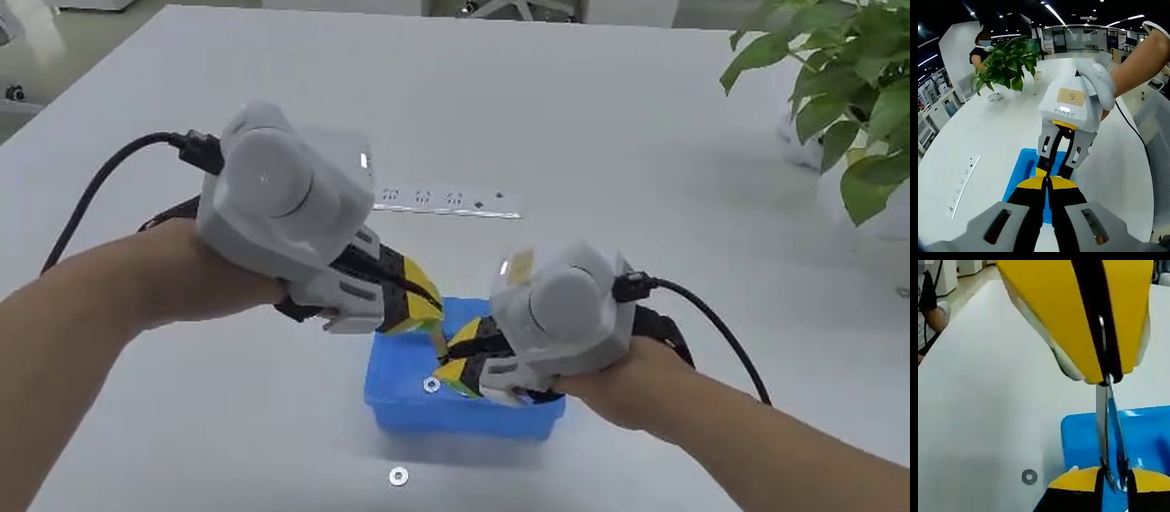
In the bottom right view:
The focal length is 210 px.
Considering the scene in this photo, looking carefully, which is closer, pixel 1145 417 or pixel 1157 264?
pixel 1145 417

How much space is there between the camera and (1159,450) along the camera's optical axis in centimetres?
18.8

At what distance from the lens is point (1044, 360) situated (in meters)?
0.319

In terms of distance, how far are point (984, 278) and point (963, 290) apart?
23.07 inches

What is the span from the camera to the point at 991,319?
434 mm

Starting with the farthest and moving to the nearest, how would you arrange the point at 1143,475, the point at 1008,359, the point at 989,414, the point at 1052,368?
the point at 1008,359 > the point at 1052,368 > the point at 989,414 > the point at 1143,475

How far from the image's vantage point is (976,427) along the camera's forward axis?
0.240 m

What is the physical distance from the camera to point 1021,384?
285 mm

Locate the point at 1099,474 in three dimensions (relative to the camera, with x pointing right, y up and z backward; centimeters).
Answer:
(2.4, -4.4, -9.4)

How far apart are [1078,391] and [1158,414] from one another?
0.115 meters

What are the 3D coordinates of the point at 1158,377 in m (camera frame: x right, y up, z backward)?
(0.165, 0.011, -0.271)

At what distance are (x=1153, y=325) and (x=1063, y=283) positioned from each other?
0.412 meters

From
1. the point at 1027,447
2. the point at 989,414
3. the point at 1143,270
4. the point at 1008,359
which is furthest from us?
the point at 1008,359

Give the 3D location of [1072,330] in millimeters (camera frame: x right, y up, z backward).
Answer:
(7, 15, -55)

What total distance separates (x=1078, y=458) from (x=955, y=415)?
0.533 feet

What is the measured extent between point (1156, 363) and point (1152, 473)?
0.260 m

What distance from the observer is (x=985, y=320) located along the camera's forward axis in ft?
1.424

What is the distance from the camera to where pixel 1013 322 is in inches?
16.40

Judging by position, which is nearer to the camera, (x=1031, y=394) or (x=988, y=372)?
(x=1031, y=394)

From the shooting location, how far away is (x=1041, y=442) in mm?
219

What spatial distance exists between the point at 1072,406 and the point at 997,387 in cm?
10.7

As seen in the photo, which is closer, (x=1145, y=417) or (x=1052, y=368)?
(x=1145, y=417)

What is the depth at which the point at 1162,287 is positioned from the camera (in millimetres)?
604
